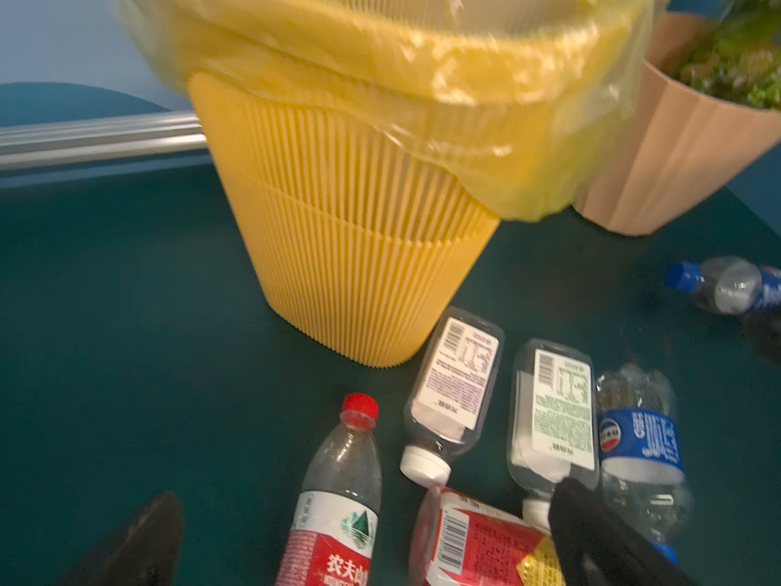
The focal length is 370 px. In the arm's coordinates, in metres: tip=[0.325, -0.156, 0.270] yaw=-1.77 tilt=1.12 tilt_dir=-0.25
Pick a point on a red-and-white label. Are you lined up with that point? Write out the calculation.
Red-and-white label: at (335, 523)
Where the gripper would land, going straight down: (328, 557)
Offset right in the picture ≈ 0.004 m
Offset up in the picture ≈ 0.018 m
Picture right, in the arm's axes = (cos(yaw), sin(yaw)) = (cos(-1.77), sin(-1.77)) = (-0.198, -0.980)
Picture up, in the arm's axes = (-sin(yaw), cos(yaw)) = (0.980, -0.198)
Move = offset right · picture right + offset up · picture up = 0.004 · (-0.198, -0.980) + 0.018 · (0.980, -0.198) = (0.017, -0.007) m
New position = tip + move = (0.325, -0.156) + (0.017, -0.007) = (0.342, -0.163) m
Distance to move = √(0.017² + (-0.007)²) = 0.018 m
Lined up (within 0.02 m)? 0.018 < 0.02, so yes
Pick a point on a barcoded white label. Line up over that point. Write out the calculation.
Barcoded white label: at (459, 369)
Where the gripper would land, going straight down: (328, 557)
Offset right in the picture ≈ 0.118 m
Offset up in the picture ≈ 0.137 m
Picture right, in the arm's axes = (cos(yaw), sin(yaw)) = (cos(-1.77), sin(-1.77)) = (-0.198, -0.980)
Picture up, in the arm's axes = (-sin(yaw), cos(yaw)) = (0.980, -0.198)
Move = offset right · picture right + offset up · picture up = 0.118 · (-0.198, -0.980) + 0.137 · (0.980, -0.198) = (0.111, -0.143) m
New position = tip + move = (0.325, -0.156) + (0.111, -0.143) = (0.436, -0.299) m
Distance to move = √(0.111² + (-0.143)²) = 0.181 m
Lined up before moving (within 0.02 m)? 0.181 ≥ 0.02, so no
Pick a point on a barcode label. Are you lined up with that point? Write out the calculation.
Barcode label: at (455, 521)
Where the gripper would land, going straight down: (328, 557)
Offset right in the picture ≈ 0.089 m
Offset up in the picture ≈ 0.019 m
Picture right, in the arm's axes = (cos(yaw), sin(yaw)) = (cos(-1.77), sin(-1.77)) = (-0.198, -0.980)
Picture up, in the arm's axes = (-sin(yaw), cos(yaw)) = (0.980, -0.198)
Move = offset right · picture right + offset up · picture up = 0.089 · (-0.198, -0.980) + 0.019 · (0.980, -0.198) = (0.001, -0.091) m
New position = tip + move = (0.325, -0.156) + (0.001, -0.091) = (0.326, -0.247) m
Distance to move = √(0.001² + (-0.091)²) = 0.091 m
Lined up (within 0.02 m)? 0.091 ≥ 0.02, so no
